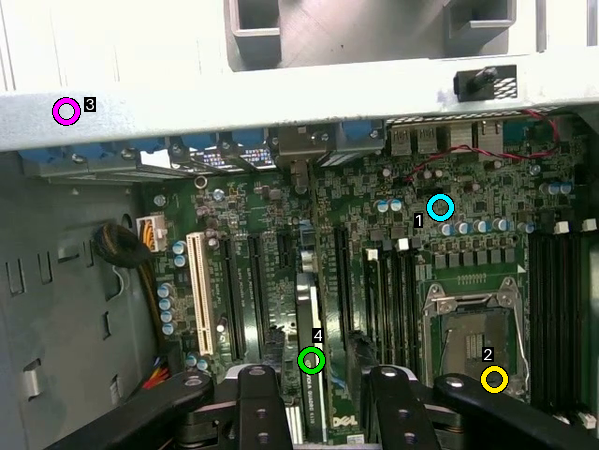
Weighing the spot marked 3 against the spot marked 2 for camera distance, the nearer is the spot marked 3.
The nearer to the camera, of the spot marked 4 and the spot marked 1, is the spot marked 4.
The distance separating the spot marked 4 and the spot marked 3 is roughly 16.3 centimeters.
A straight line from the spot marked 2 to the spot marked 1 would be 13.9 centimeters long.
